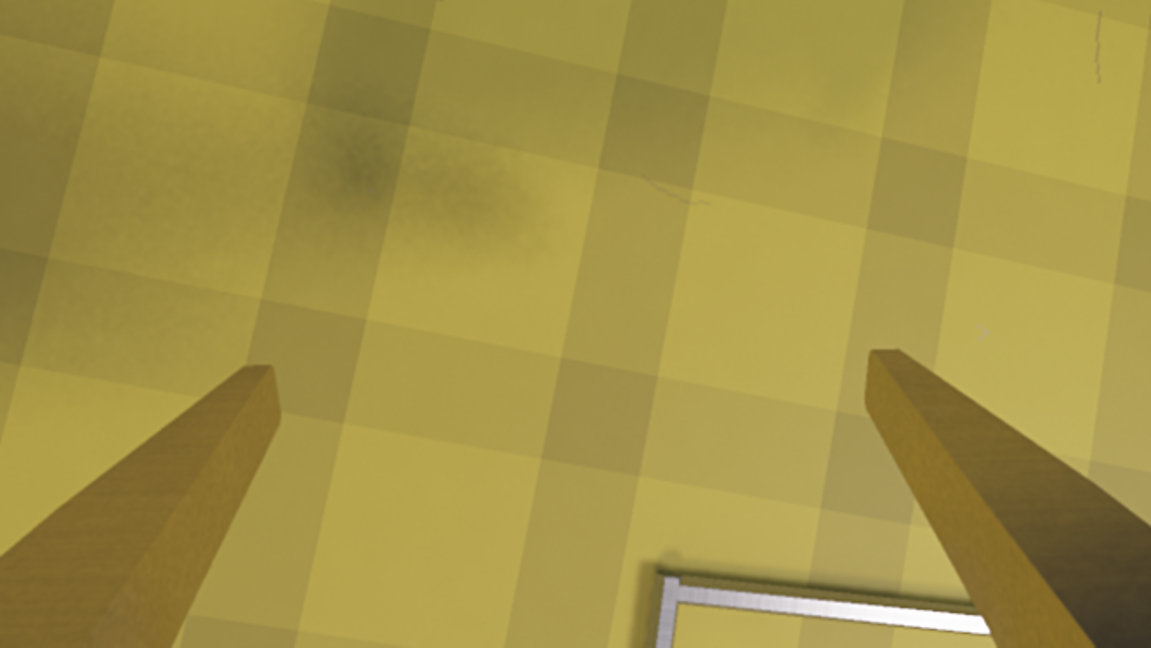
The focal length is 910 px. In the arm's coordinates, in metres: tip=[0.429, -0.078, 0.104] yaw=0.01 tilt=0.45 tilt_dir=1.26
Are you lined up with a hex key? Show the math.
Hex key: pixel (797, 605)
Spot straight below the gripper: (533, 360)
Gap right in the picture ≈ 0.050 m
Gap up in the picture ≈ -0.048 m
Picture right, in the arm's axes = (cos(yaw), sin(yaw)) = (cos(0.01), sin(0.01)) = (1.000, 0.010)
Picture up, in the arm's axes = (-sin(yaw), cos(yaw)) = (-0.010, 1.000)
Move = gap right · picture right + gap up · picture up = 0.050 · (1.000, 0.010) + (-0.048) · (-0.010, 1.000) = (0.050, -0.048) m
Goal = tip + move = (0.429, -0.078) + (0.050, -0.048) = (0.479, -0.126) m
Length of the move = √(0.050² + (-0.048)²) = 0.069 m
Lined up (within 0.02 m)? 0.069 ≥ 0.02, so no
